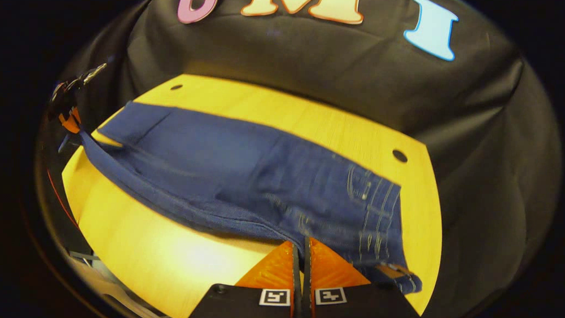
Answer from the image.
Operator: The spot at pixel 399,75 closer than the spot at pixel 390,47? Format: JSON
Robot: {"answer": false}
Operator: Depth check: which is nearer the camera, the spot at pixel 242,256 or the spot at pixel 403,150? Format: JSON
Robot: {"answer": "spot at pixel 242,256"}
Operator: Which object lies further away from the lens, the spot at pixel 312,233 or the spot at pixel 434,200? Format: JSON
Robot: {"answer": "spot at pixel 434,200"}
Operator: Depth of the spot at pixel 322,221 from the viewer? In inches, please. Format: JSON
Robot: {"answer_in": 9.2}
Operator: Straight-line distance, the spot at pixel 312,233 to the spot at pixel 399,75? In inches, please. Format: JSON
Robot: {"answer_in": 17.2}
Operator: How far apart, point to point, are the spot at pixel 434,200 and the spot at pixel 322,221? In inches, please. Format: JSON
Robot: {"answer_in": 11.6}
